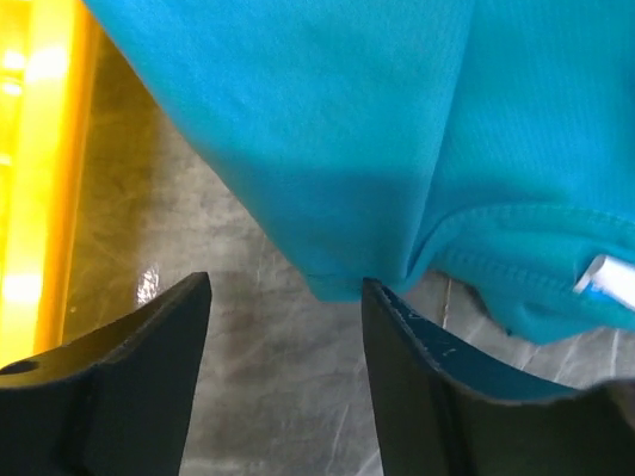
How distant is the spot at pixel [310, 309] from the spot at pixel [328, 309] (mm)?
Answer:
7 mm
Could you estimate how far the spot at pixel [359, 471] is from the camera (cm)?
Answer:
19.0 cm
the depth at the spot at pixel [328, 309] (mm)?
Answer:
178 mm
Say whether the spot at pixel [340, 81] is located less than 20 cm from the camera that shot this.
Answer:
yes
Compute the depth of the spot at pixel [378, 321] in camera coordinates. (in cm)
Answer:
11.5 cm
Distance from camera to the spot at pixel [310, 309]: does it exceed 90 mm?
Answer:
yes
